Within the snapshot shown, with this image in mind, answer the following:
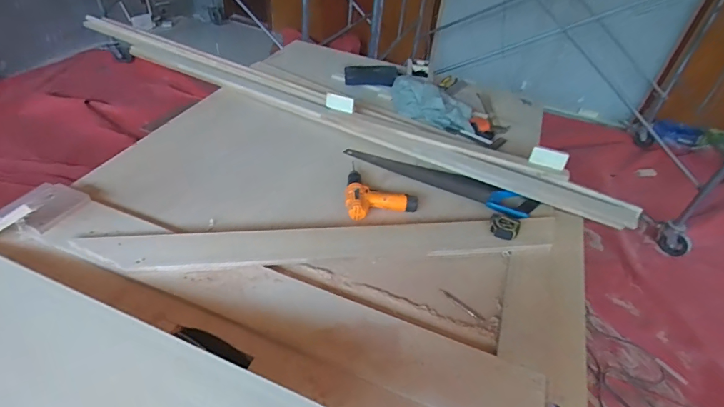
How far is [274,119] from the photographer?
56.38 inches

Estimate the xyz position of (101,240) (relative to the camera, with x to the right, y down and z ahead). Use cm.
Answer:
(-60.1, 8.5, 96.2)

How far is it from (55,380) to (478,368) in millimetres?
737

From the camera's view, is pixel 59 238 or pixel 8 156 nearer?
pixel 59 238

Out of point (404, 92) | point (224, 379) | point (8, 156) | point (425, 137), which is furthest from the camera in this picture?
point (8, 156)

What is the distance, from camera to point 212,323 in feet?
2.868

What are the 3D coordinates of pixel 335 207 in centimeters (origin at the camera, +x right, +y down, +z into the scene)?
(-9.0, 1.3, 140.0)

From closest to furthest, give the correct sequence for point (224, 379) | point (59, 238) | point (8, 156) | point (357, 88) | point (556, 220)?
point (224, 379), point (59, 238), point (556, 220), point (357, 88), point (8, 156)

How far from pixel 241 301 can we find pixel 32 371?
14.22 inches

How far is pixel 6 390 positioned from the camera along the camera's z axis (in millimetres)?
661

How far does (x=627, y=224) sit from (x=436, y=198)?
511 mm

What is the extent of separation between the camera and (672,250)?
7.093 feet

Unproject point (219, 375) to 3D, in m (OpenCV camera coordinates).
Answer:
(-0.225, 0.271, 0.658)

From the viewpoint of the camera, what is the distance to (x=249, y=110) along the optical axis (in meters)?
1.438

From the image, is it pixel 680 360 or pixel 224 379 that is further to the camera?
pixel 680 360

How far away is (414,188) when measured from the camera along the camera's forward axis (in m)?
1.223

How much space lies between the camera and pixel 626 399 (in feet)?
5.152

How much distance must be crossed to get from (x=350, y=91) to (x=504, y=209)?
2.921ft

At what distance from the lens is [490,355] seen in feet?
2.750

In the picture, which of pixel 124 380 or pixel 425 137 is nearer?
pixel 124 380

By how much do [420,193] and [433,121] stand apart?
15.39 inches

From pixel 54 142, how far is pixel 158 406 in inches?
91.88

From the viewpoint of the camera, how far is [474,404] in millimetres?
781
